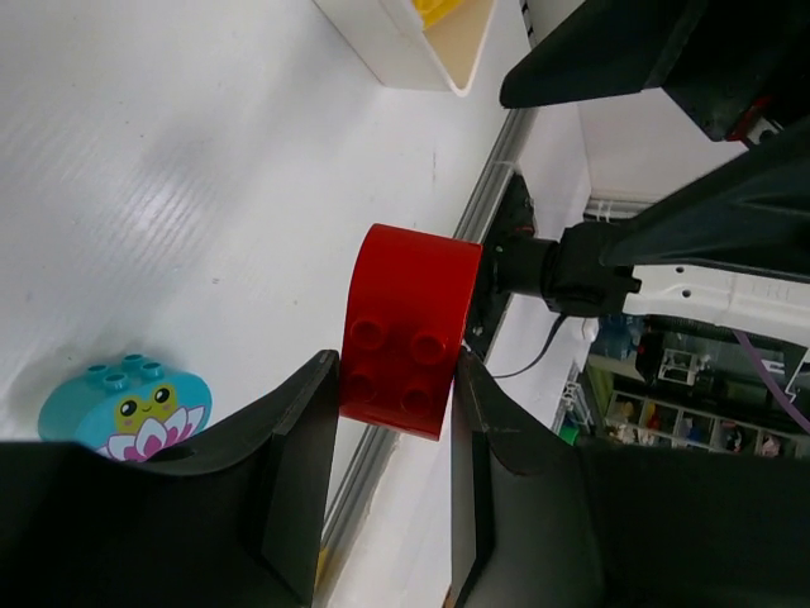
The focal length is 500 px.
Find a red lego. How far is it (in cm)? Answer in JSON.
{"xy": [414, 278], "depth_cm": 13.0}
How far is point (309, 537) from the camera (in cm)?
10.9
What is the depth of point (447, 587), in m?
0.63
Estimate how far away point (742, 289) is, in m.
0.41
